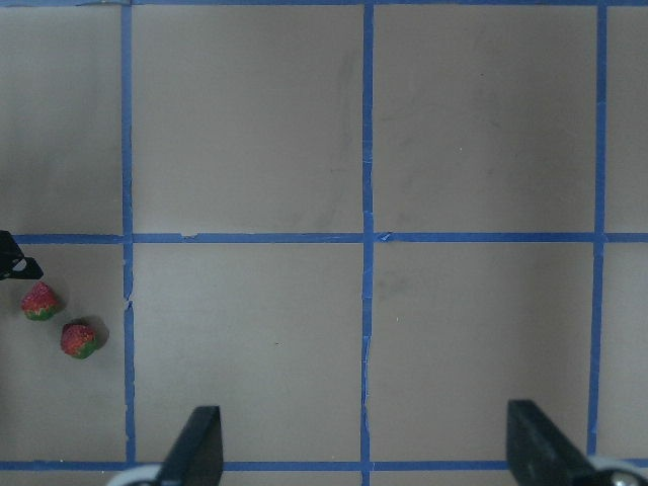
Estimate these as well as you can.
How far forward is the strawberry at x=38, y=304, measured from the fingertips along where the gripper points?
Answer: Approx. 0.285 m.
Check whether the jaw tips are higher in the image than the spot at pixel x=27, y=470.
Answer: Yes.
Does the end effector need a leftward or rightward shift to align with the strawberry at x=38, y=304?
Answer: It's left for the strawberry at x=38, y=304.
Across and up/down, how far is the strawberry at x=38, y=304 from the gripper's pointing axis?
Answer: You'd move 0.290 m left and 0.030 m down.
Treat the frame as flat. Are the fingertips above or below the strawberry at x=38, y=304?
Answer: In the frame, the fingertips are below the strawberry at x=38, y=304.
